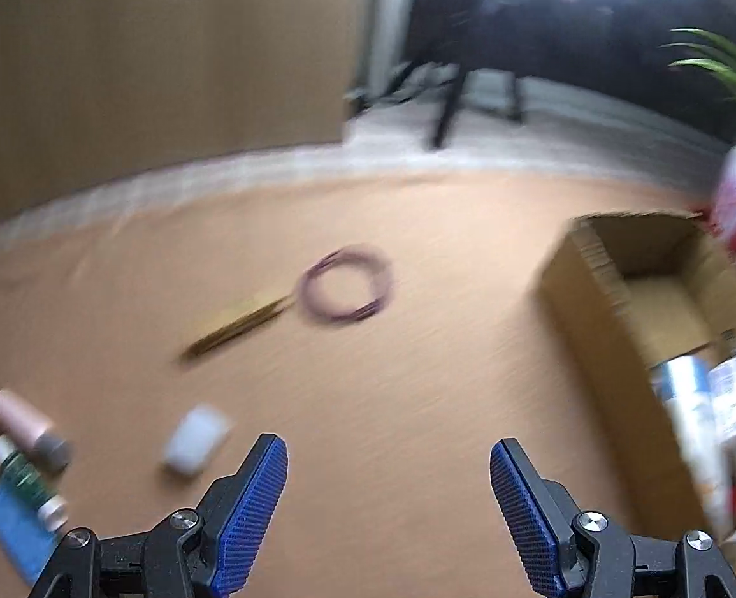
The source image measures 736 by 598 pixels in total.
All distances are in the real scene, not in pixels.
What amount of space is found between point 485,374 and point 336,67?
260 mm

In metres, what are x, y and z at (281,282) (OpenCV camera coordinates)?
(-0.052, -0.011, 0.236)

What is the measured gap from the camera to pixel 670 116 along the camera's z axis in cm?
50.6

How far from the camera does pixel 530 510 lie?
0.074 metres

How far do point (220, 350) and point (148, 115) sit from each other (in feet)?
0.710

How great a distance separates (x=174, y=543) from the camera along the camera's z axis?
0.201ft

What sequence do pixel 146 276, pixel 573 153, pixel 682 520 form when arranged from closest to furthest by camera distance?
pixel 682 520 < pixel 146 276 < pixel 573 153

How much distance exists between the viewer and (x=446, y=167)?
0.326 m

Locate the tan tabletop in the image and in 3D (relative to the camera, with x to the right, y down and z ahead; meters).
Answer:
(418,386), at (0.027, 0.046, 0.204)

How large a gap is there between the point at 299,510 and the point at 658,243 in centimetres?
31.1

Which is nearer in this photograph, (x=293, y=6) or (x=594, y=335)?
(x=594, y=335)

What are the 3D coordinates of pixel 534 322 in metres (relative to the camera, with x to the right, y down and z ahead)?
(0.106, 0.014, 0.234)

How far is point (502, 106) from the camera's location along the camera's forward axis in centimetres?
42.1

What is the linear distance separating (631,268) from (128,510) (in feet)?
1.219

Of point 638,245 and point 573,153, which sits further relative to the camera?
point 573,153

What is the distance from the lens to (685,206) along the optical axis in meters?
0.360

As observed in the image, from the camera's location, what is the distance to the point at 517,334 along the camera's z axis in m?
0.228

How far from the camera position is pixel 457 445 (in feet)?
0.610
